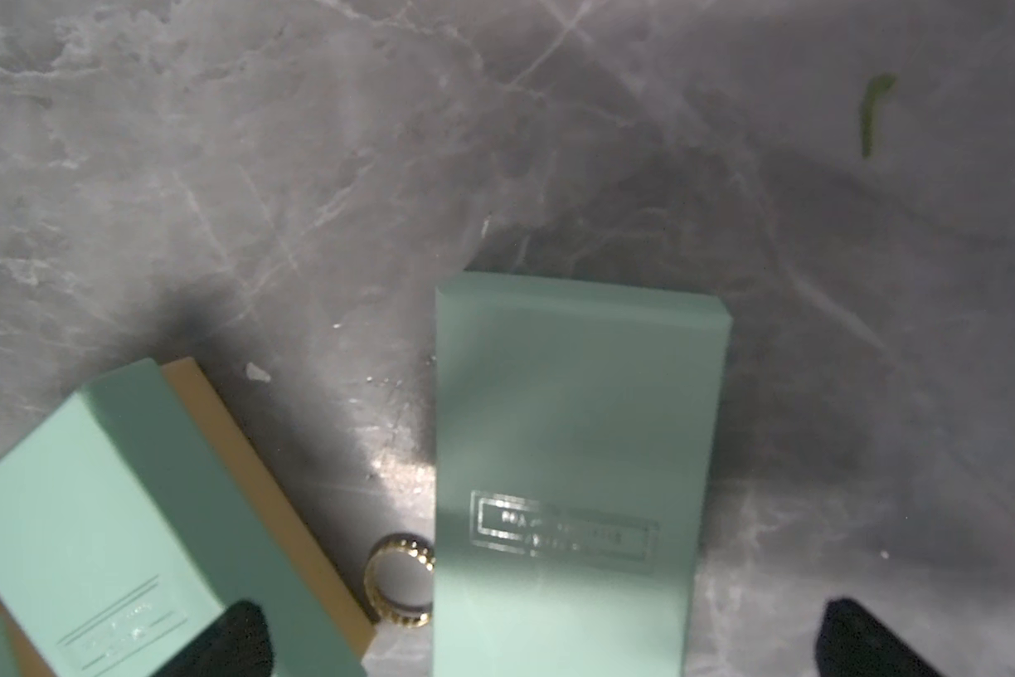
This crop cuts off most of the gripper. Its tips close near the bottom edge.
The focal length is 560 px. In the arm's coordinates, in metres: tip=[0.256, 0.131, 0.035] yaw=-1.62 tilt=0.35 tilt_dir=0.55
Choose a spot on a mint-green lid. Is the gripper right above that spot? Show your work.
Mint-green lid: at (578, 370)
Where the gripper would land: (541, 592)
Error right in the image ~ 0.006 m
Error up in the image ~ 0.040 m
Image right, in the arm's axes = (cos(yaw), sin(yaw)) = (cos(-1.62), sin(-1.62)) = (-0.049, -0.999)
Image up, in the arm's axes = (-sin(yaw), cos(yaw)) = (0.999, -0.049)
Move = error right * image right + error up * image up = 0.006 * (-0.049, -0.999) + 0.040 * (0.999, -0.049) = (0.040, -0.008) m
New position = tip + move = (0.256, 0.131) + (0.040, -0.008) = (0.296, 0.123) m
Length of the move = sqrt(0.040**2 + (-0.008)**2) = 0.041 m
Lined up (within 0.02 m)? 0.041 >= 0.02, so no
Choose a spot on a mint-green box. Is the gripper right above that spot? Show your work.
Mint-green box: at (113, 536)
Where the gripper would land: (541, 592)
Error right in the image ~ -0.082 m
Error up in the image ~ 0.008 m
Image right, in the arm's axes = (cos(yaw), sin(yaw)) = (cos(-1.62), sin(-1.62)) = (-0.049, -0.999)
Image up, in the arm's axes = (-sin(yaw), cos(yaw)) = (0.999, -0.049)
Move = error right * image right + error up * image up = -0.082 * (-0.049, -0.999) + 0.008 * (0.999, -0.049) = (0.012, 0.082) m
New position = tip + move = (0.256, 0.131) + (0.012, 0.082) = (0.268, 0.213) m
Length of the move = sqrt(0.012**2 + 0.082**2) = 0.083 m
Lined up (within 0.02 m)? 0.083 >= 0.02, so no
